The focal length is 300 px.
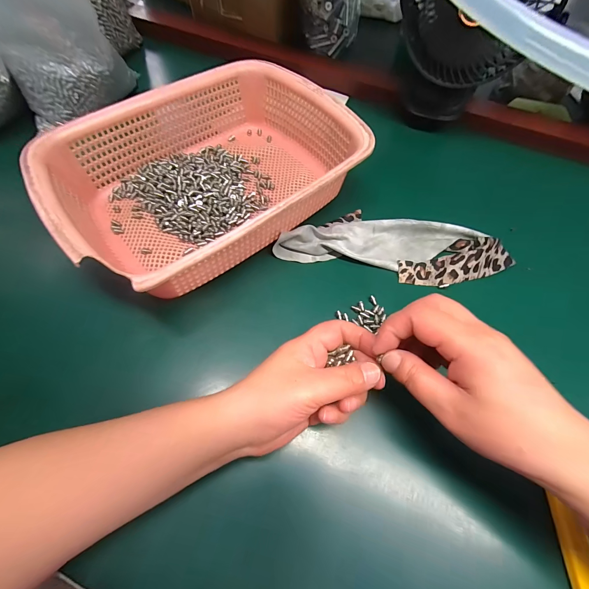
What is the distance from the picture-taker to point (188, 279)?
0.262 m

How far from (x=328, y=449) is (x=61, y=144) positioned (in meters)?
0.369

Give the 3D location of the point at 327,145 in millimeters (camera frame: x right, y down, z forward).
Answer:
(38, -175, 355)

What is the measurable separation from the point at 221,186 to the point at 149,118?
0.106m

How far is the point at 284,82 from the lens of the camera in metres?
0.351

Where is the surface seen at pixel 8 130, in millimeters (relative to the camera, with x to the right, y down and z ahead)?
(-357, -205, 378)

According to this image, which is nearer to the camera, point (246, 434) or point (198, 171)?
point (246, 434)

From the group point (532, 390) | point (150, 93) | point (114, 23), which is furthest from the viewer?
point (114, 23)

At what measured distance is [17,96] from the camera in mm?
359

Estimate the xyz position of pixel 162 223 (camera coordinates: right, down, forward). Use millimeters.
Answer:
(-141, -75, 322)

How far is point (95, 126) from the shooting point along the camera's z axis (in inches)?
12.05

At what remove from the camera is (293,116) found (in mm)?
367

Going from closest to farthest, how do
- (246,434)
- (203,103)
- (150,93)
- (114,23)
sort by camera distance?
1. (246,434)
2. (150,93)
3. (203,103)
4. (114,23)

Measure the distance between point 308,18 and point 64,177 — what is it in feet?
1.472

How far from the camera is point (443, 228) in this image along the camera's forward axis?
337mm

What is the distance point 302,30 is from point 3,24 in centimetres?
39.5

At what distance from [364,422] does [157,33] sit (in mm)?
690

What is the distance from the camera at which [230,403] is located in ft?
0.660

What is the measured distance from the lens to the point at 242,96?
1.266 feet

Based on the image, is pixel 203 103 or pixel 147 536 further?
pixel 203 103

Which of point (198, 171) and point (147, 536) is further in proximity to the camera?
point (198, 171)

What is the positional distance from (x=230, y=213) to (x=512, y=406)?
0.300m

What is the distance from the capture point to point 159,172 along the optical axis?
35.0cm
